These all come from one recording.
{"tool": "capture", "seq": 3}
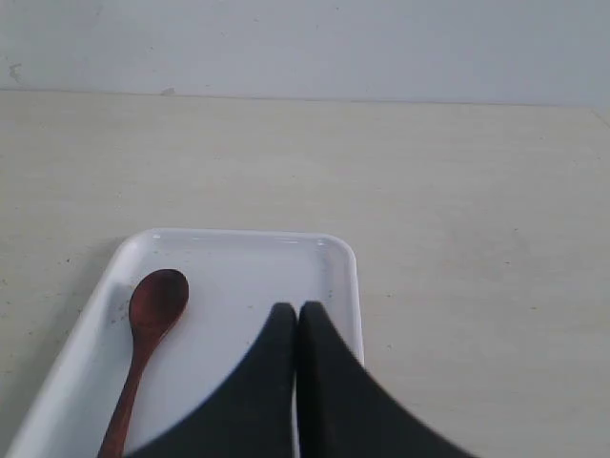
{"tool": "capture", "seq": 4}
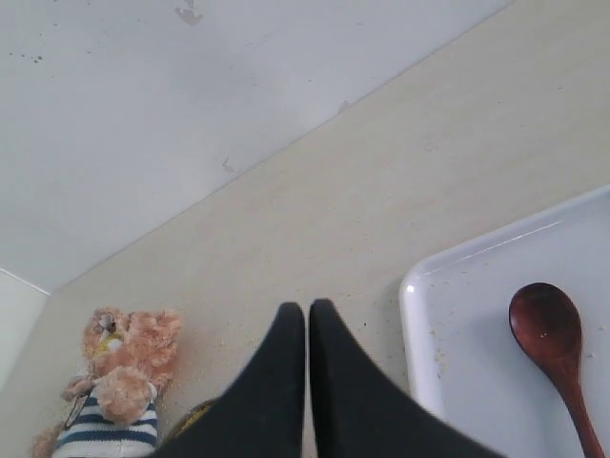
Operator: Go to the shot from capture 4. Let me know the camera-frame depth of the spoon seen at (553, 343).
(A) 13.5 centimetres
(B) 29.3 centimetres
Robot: B
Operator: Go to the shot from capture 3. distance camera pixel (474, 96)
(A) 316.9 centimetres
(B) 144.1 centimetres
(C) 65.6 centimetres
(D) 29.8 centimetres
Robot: C
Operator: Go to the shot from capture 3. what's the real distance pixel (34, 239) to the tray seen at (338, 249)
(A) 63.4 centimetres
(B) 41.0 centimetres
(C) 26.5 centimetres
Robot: C
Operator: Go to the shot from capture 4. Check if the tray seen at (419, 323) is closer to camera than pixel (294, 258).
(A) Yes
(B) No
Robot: A
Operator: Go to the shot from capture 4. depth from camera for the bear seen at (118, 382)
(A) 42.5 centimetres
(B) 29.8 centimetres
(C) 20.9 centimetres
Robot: A
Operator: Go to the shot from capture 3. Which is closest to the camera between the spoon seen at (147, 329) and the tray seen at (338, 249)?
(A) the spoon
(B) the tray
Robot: A
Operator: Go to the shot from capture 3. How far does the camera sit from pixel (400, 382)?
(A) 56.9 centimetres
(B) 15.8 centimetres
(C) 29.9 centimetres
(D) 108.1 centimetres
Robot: C
